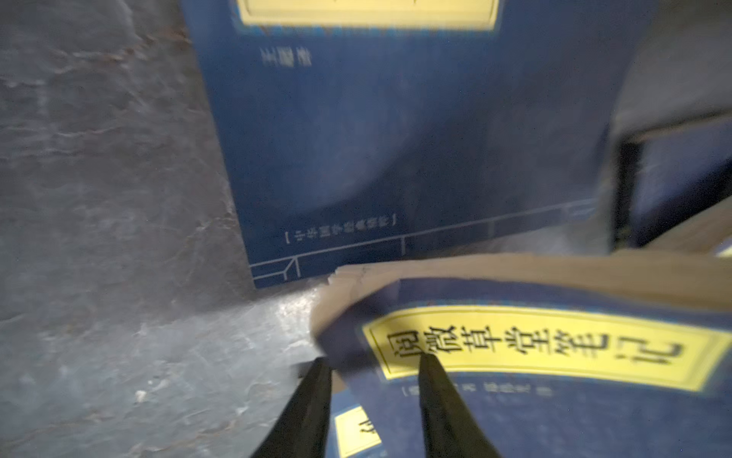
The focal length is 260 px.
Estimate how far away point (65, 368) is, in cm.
10.5
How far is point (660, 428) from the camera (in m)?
0.089
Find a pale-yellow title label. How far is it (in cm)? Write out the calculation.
Position in the image: (463, 15)
Edge pixels: (239, 15), (497, 15)
Span in pixels = 497 - 239 = 258 px
Real span: about 9.2 cm
Depth = focal length * real span / span in pixels = 260 * 9.2 / 258 = 9.3 cm
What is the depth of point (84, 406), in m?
0.111
